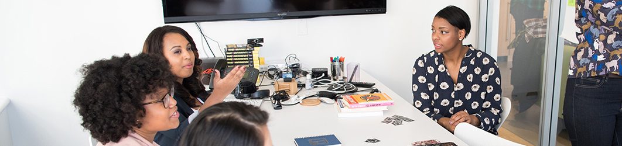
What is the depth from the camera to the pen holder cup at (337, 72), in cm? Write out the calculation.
Opposite edges: (337, 62), (337, 81)
Actual size parallel to the image plane: about 13.2 cm
Size in pixels = 81 - 62 = 19 px
Focal length: about 360 px
Depth = focal length * actual size / size in pixels = 360 * 13.2 / 19 = 250.1 cm
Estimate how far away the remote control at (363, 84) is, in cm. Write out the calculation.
Opposite edges: (348, 82), (375, 84)
Actual size parallel to the image plane: about 16.7 cm
Size in pixels = sqrt((375 - 348)^2 + (84 - 82)^2) = 27 px
Depth = focal length * actual size / size in pixels = 360 * 16.7 / 27 = 222.7 cm
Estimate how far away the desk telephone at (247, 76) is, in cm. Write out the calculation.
Opposite edges: (211, 73), (259, 73)
Actual size parallel to the image plane: about 27.7 cm
Size in pixels = 259 - 211 = 48 px
Depth = focal length * actual size / size in pixels = 360 * 27.7 / 48 = 207.8 cm
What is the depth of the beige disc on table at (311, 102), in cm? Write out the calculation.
Opposite edges: (299, 102), (320, 102)
Actual size parallel to the image plane: about 10.6 cm
Size in pixels = 320 - 299 = 21 px
Depth = focal length * actual size / size in pixels = 360 * 10.6 / 21 = 181.7 cm
